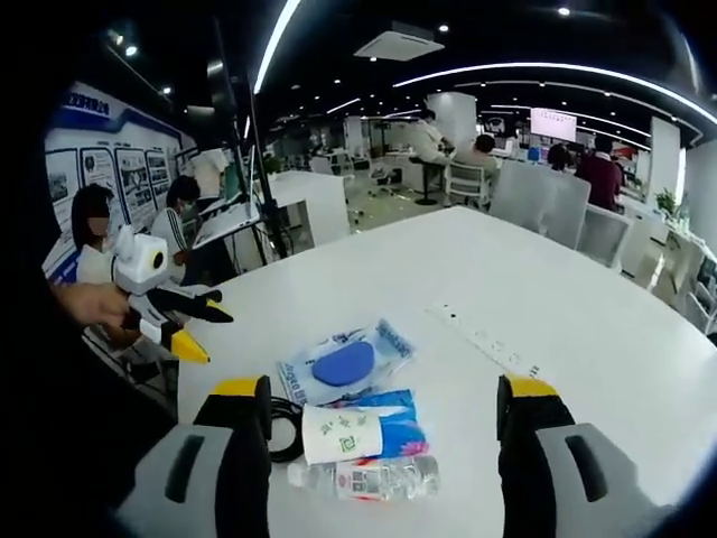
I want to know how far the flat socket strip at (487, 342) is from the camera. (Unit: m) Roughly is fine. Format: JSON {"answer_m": 0.40}
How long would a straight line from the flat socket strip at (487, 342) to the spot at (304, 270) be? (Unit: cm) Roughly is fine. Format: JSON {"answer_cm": 53}
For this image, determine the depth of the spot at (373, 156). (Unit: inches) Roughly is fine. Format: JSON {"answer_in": 204}
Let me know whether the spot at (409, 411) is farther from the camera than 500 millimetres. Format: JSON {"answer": false}
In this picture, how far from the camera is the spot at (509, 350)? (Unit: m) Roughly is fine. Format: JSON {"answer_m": 0.38}
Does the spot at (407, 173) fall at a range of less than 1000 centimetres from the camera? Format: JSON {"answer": true}
